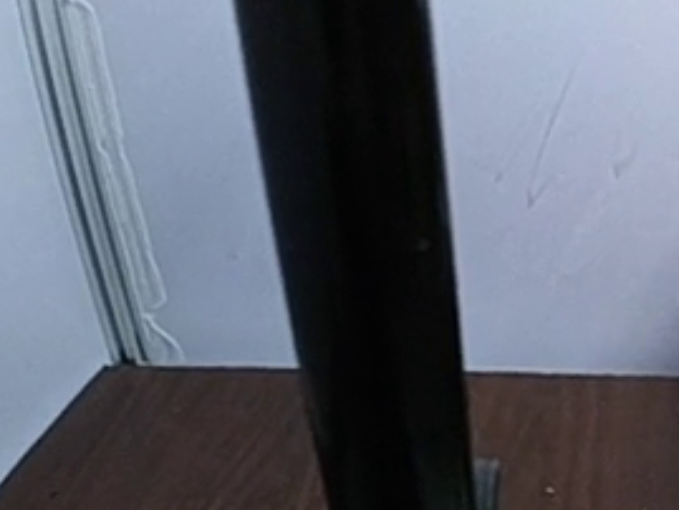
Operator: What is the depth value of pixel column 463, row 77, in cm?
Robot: 67.0 centimeters from the camera.
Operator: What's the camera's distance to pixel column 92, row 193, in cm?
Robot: The camera is 79.6 centimeters from pixel column 92, row 193.
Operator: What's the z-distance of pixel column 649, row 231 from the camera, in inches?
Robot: Around 26.4 inches.
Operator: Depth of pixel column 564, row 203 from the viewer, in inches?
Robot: 27.0 inches from the camera.
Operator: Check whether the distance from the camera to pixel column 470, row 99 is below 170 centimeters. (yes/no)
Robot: yes
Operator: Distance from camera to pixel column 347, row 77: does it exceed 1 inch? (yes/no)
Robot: yes
